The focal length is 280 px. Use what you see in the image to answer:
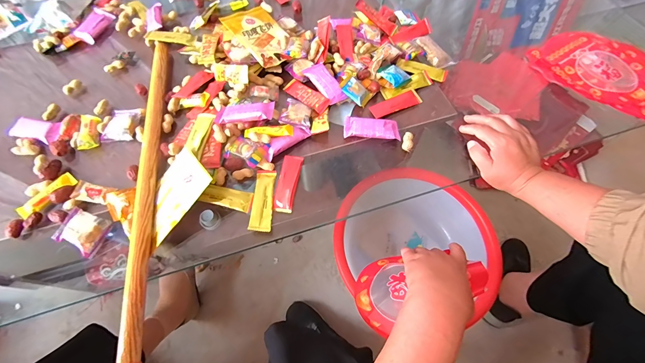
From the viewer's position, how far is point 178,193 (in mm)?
410

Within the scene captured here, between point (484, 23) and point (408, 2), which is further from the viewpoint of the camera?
point (484, 23)

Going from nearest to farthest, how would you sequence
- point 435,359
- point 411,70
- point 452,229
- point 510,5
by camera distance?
1. point 435,359
2. point 411,70
3. point 452,229
4. point 510,5

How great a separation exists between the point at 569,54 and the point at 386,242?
1.845 ft

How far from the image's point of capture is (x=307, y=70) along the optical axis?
53.8 cm

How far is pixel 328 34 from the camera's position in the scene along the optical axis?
0.57 metres

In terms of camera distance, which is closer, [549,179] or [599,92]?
[549,179]

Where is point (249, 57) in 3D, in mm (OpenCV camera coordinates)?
(-141, -238, 536)

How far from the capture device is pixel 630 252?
300mm

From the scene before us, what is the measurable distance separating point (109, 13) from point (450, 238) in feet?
3.22

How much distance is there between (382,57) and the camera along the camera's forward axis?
0.54 meters

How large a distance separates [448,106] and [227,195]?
17.28 inches

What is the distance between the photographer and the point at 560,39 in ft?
2.11

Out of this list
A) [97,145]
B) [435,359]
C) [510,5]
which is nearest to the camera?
[435,359]

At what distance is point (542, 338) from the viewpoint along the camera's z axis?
742 mm

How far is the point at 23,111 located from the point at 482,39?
1697 mm

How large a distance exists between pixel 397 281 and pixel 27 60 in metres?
1.11

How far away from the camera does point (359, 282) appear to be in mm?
464

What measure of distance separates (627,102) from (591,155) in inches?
23.53

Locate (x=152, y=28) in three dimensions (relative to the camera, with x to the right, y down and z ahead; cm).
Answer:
(-37.2, -33.4, 61.0)

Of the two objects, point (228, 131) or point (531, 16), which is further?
point (531, 16)

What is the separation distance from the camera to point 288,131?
18.75 inches

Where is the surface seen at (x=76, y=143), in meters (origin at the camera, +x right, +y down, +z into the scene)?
(-0.419, -0.065, 0.476)
